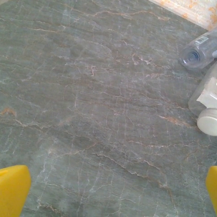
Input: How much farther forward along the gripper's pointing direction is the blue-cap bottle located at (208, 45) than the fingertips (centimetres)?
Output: 27cm
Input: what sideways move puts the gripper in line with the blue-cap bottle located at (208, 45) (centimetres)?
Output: 16cm right
